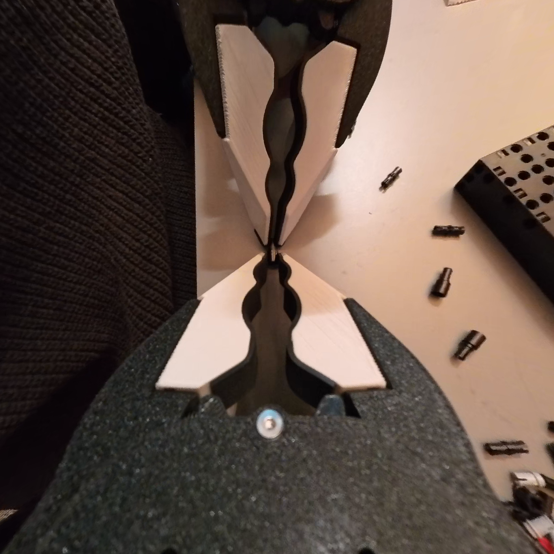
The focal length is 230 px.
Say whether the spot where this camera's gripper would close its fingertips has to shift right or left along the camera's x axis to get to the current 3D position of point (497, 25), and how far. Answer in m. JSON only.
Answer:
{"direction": "right", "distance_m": 0.177}

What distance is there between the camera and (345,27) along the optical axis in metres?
0.103

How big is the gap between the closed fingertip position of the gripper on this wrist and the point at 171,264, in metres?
0.077

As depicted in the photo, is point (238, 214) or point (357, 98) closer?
point (357, 98)

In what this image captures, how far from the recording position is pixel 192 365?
69mm

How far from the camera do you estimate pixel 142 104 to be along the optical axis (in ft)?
0.487

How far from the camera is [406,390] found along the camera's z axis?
63 millimetres

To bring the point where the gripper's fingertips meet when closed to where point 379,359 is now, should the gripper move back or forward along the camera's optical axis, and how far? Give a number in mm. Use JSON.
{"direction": "back", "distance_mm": 81}

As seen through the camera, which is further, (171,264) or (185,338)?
(171,264)

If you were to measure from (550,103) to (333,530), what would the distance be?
27.4 cm

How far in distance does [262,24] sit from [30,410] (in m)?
0.227

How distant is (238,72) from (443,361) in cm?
17.7

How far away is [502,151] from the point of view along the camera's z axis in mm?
133

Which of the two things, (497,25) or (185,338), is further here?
(497,25)

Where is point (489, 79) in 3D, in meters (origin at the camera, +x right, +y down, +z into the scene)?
(0.159, -0.148, 0.174)

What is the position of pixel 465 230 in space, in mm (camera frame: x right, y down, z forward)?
(119, -29, 146)

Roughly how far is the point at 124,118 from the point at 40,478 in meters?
0.236

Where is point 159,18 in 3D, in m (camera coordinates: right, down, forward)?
(-0.092, -0.203, 0.182)

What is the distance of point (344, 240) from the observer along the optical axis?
0.507 ft

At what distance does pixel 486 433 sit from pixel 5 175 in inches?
10.19

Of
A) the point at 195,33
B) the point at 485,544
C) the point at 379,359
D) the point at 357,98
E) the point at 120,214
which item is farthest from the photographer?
the point at 120,214

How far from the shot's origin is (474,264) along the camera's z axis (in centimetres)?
14.0

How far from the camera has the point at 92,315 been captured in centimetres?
13.7

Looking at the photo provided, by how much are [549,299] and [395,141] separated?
13.6cm

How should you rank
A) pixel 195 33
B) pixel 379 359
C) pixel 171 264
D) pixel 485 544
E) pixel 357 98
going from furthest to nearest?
pixel 171 264
pixel 357 98
pixel 195 33
pixel 379 359
pixel 485 544

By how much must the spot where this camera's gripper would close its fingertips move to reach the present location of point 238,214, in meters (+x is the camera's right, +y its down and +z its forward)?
(-0.028, -0.031, 0.018)

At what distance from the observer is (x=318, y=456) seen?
4.7cm
